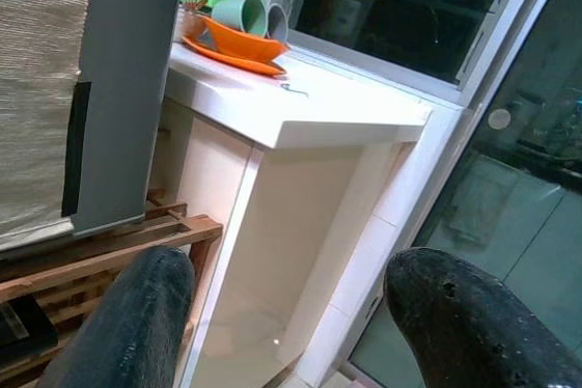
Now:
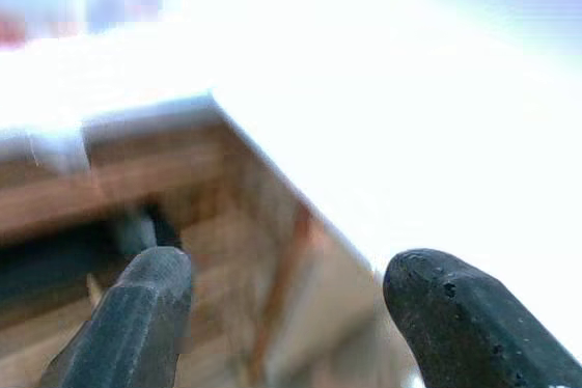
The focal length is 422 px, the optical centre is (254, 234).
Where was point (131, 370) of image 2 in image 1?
on the gripper
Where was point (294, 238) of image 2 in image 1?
hidden
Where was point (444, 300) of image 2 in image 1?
on the gripper
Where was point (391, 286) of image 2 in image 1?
on the gripper
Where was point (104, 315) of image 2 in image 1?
on the gripper
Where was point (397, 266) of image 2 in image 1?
on the gripper
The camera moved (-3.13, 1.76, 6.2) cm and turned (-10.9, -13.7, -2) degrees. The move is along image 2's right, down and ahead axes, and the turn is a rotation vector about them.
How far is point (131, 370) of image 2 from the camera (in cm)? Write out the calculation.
In image 1: it moves with the camera, so can't triangulate
Depth by eye ~ 6.0 cm
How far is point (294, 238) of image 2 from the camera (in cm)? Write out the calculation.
In image 1: hidden, so can't triangulate
Depth by eye ~ 56.6 cm
